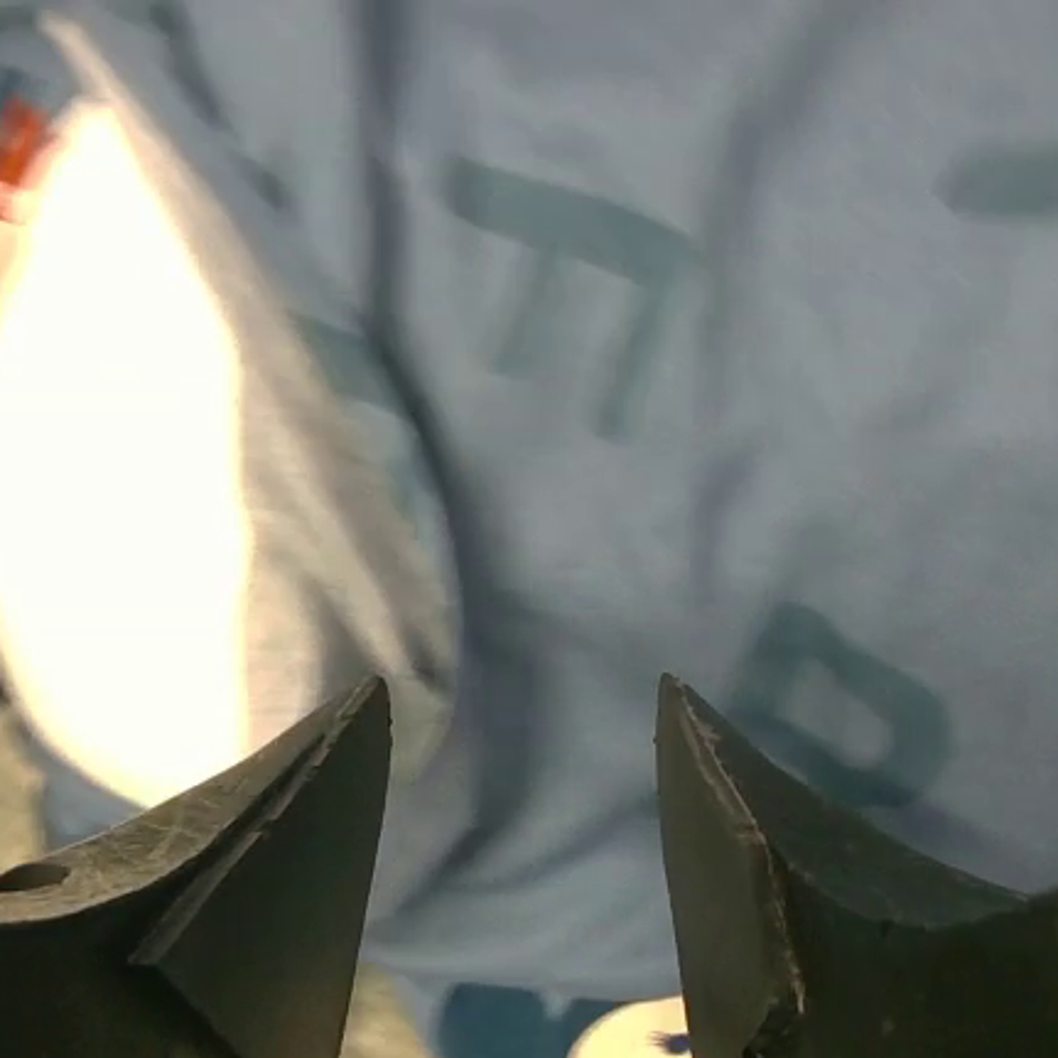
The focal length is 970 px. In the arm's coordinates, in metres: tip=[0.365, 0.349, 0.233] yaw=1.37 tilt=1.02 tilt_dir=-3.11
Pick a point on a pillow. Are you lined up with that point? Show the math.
Pillow: at (92, 492)
Going straight down, the gripper lands at: (588, 700)
Gap right in the picture ≈ -0.124 m
Gap up in the picture ≈ 0.048 m
Picture right, in the arm's axes = (cos(yaw), sin(yaw)) = (cos(1.37), sin(1.37)) = (0.199, 0.980)
Picture up, in the arm's axes = (-sin(yaw), cos(yaw)) = (-0.980, 0.199)
Move = gap right * picture right + gap up * picture up = -0.124 * (0.199, 0.980) + 0.048 * (-0.980, 0.199) = (-0.072, -0.112) m
New position = tip + move = (0.365, 0.349) + (-0.072, -0.112) = (0.293, 0.237) m
Length of the move = sqrt((-0.072)^2 + (-0.112)^2) = 0.133 m
Lined up (within 0.02 m)? 0.133 >= 0.02, so no
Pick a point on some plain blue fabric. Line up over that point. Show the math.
Plain blue fabric: at (853, 369)
Going straight down, the gripper lands at: (588, 700)
Gap right in the picture ≈ 0.051 m
Gap up in the picture ≈ 0.052 m
Picture right, in the arm's axes = (cos(yaw), sin(yaw)) = (cos(1.37), sin(1.37)) = (0.199, 0.980)
Picture up, in the arm's axes = (-sin(yaw), cos(yaw)) = (-0.980, 0.199)
Move = gap right * picture right + gap up * picture up = 0.051 * (0.199, 0.980) + 0.052 * (-0.980, 0.199) = (-0.041, 0.060) m
New position = tip + move = (0.365, 0.349) + (-0.041, 0.060) = (0.324, 0.409) m
Length of the move = sqrt((-0.041)^2 + 0.060^2) = 0.073 m
Already lined up (within 0.02 m)? 0.073 >= 0.02, so no
